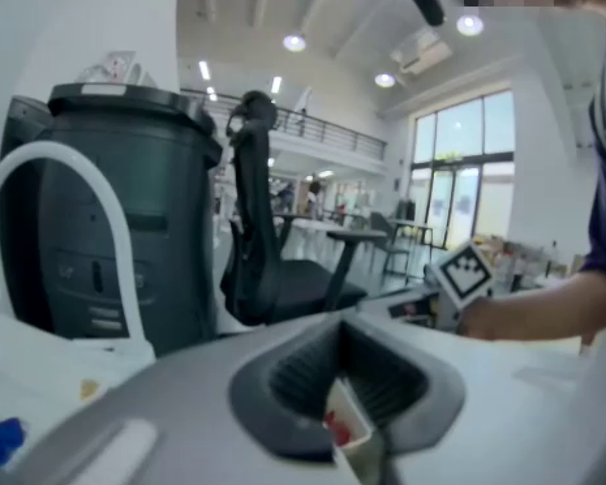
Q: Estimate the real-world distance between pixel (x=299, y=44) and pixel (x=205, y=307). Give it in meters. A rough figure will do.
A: 5.62
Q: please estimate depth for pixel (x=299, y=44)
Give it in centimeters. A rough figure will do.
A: 338
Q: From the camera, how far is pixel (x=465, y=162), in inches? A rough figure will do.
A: 136
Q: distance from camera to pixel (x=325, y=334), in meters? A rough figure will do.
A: 0.09
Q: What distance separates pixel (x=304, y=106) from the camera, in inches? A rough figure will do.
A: 192
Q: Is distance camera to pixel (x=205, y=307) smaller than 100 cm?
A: Yep.
